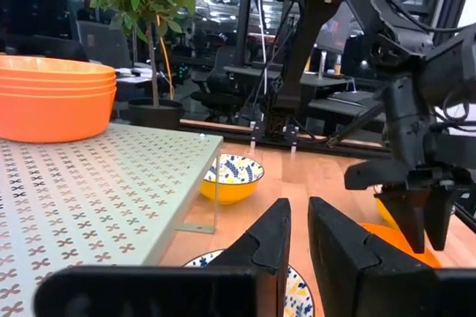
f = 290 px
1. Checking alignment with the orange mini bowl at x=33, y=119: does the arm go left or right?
Left!
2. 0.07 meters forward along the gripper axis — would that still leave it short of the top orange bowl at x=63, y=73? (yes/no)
yes
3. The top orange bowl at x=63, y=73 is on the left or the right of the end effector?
Left for the top orange bowl at x=63, y=73.
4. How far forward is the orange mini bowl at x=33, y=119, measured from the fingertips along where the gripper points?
0.153 meters ahead.
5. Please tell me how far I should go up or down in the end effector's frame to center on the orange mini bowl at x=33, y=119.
It's 0.005 meters up.
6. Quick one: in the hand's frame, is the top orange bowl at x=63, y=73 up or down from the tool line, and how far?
The gripper should go 0.043 meters up.
